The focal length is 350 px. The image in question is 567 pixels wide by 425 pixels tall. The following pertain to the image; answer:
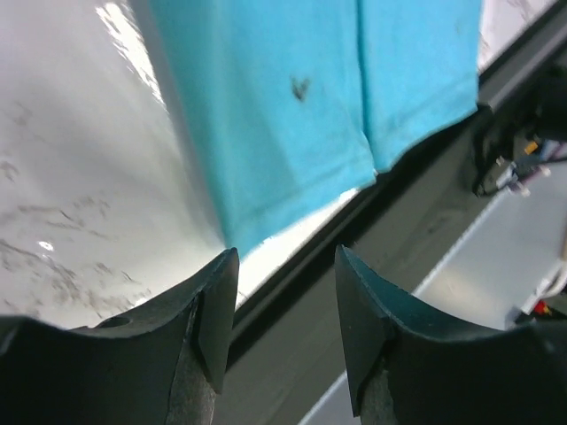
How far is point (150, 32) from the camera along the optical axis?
12.0cm

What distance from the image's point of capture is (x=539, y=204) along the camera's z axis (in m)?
0.466

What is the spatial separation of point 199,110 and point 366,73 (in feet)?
0.310

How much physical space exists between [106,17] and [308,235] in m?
0.145

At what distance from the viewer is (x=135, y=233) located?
14.5 centimetres

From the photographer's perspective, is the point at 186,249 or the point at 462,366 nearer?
the point at 462,366

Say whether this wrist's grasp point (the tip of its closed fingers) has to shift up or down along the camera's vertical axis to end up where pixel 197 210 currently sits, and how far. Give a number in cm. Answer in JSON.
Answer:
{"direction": "up", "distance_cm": 2.0}

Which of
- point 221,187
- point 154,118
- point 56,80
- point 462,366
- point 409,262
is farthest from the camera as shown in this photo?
point 409,262

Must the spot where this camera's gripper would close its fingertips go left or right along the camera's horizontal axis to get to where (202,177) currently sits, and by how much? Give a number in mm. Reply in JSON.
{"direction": "left", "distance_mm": 36}

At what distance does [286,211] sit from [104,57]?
4.11 inches

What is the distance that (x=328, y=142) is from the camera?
182 mm

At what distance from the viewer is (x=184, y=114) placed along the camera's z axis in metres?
0.138

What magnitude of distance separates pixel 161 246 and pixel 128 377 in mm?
106

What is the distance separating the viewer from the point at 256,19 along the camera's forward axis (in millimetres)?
137

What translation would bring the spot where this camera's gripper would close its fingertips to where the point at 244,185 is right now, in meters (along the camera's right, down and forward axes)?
(-0.019, -0.032, 0.013)

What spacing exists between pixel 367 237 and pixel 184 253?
0.441 ft

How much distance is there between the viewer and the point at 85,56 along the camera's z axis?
0.112m

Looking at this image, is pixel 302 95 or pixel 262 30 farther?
pixel 302 95

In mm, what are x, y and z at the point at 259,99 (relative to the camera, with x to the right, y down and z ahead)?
(-13, -50, 151)

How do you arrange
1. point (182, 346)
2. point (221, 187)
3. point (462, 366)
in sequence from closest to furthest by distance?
point (462, 366) → point (182, 346) → point (221, 187)

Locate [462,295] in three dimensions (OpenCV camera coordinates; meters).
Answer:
(0.206, 0.097, 0.410)

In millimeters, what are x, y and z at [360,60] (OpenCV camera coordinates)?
(37, -79, 179)

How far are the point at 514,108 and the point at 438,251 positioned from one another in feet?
0.458

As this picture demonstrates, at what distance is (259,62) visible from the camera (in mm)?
144

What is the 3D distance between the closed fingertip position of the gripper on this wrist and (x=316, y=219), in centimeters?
6.6

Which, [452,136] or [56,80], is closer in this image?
[56,80]

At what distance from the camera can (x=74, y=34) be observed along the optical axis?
10.8 centimetres
